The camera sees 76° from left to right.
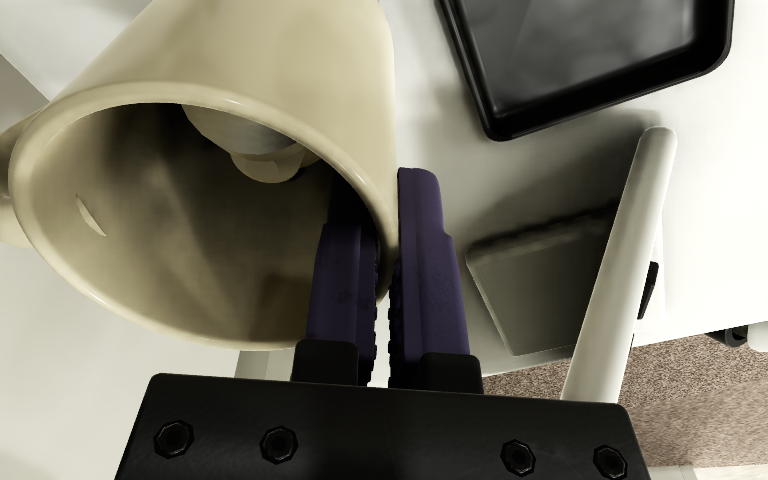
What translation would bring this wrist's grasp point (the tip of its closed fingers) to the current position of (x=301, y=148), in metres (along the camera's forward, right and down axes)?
(0.017, -0.024, -0.014)

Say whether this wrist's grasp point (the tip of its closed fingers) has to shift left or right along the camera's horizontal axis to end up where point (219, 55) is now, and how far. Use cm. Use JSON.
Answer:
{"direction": "left", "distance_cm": 2.9}

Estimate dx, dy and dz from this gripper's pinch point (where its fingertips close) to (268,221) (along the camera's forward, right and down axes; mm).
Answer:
(35, -38, 7)

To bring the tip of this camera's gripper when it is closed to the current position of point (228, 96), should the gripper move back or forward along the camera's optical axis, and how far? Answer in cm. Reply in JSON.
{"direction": "back", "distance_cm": 4.9}

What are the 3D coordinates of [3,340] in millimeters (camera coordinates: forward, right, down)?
(466, -358, 95)

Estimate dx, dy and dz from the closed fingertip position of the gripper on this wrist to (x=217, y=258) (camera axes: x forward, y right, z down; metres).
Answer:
(0.020, -0.050, 0.019)

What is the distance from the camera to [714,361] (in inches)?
94.36

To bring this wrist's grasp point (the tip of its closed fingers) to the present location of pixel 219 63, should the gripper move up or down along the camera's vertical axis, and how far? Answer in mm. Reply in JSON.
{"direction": "up", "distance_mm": 17}

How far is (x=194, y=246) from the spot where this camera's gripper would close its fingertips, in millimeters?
61

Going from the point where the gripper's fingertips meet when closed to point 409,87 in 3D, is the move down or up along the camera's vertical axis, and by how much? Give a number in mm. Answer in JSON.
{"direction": "up", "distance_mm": 56}

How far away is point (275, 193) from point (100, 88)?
9.5cm

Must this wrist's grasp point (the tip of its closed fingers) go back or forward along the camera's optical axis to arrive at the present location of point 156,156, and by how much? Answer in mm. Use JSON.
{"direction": "forward", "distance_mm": 20}

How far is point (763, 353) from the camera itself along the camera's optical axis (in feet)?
7.687

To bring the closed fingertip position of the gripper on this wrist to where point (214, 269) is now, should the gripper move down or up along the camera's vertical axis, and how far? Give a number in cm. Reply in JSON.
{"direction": "down", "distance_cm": 2.2}

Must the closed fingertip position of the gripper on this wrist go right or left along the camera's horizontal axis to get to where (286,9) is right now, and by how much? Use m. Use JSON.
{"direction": "left", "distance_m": 0.021}

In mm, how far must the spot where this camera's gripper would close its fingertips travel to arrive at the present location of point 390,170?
21

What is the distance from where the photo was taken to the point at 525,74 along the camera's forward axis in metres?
0.217

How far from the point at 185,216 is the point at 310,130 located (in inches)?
3.27

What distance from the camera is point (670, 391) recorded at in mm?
2622

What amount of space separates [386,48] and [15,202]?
100 mm
